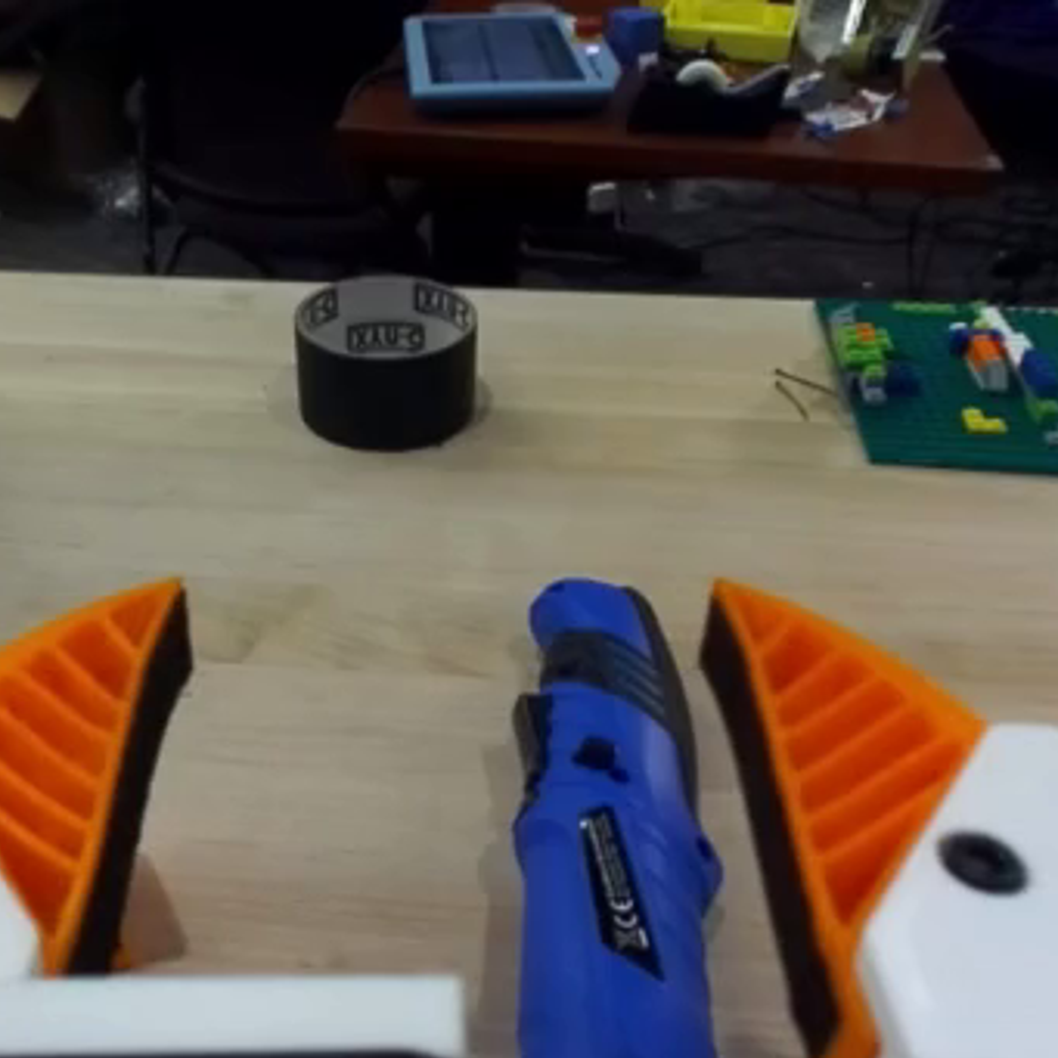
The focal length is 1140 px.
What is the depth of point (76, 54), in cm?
299.8
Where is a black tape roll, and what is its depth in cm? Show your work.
Location: (386, 327)
Opposite edges: (299, 363), (473, 363)
Apparent span = 473 - 299 = 174 px
Real span: about 7.8 cm
Depth = focal length * real span / apparent span = 1140 * 7.8 / 174 = 51.1 cm
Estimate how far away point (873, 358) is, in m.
0.573
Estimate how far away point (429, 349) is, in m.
0.494
